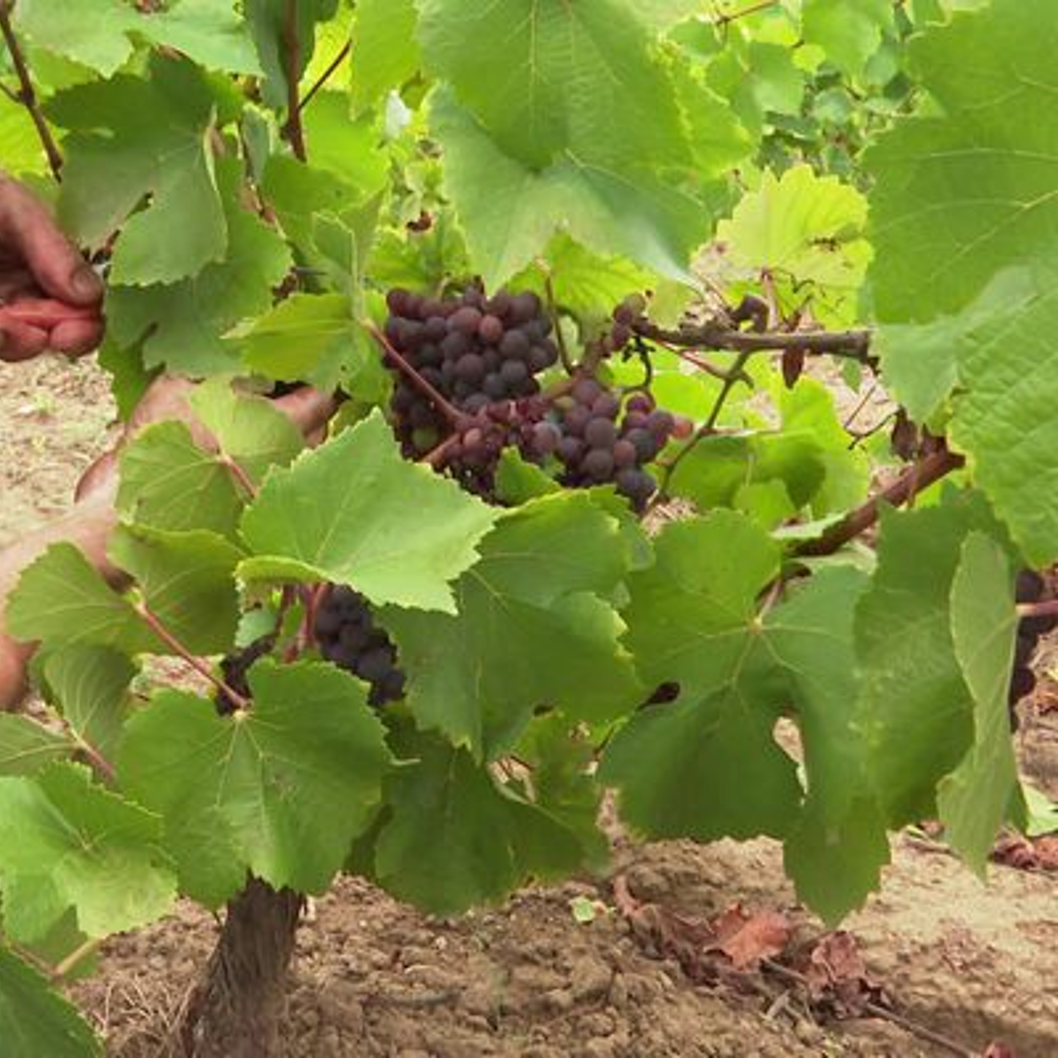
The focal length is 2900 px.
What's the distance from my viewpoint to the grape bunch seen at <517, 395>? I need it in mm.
1367 millimeters
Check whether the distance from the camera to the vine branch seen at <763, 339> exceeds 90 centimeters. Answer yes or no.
yes
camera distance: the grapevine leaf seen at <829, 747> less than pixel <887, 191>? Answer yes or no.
no
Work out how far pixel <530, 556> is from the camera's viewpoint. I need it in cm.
131.1 centimeters
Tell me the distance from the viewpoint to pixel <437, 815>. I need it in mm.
1491 millimeters
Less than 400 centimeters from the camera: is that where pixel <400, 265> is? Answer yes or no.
yes
